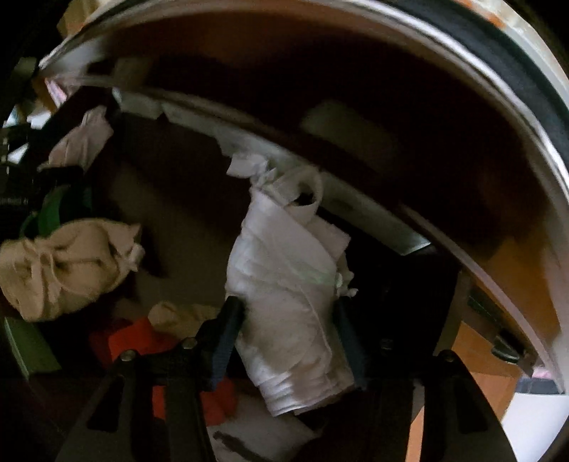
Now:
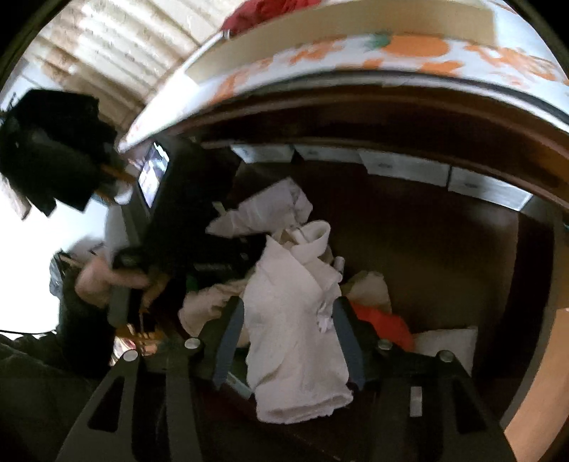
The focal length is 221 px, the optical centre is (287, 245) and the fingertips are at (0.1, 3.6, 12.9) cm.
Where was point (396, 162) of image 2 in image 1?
[251, 146]
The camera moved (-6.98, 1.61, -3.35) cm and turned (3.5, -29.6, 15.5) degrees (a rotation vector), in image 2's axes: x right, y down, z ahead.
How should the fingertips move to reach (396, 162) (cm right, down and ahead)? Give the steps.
Same point in image 1: (251, 146)
Lens distortion: too large to triangulate
Depth: about 18.3 cm
Right of the camera: about 10.5 cm
Down from the camera: about -8.0 cm
Offset = (right, down, depth) - fingertips = (10.5, -8.0, 18.3) - (0.1, 3.6, 12.9) = (10.4, -11.6, 5.4) cm
Between the fingers? no
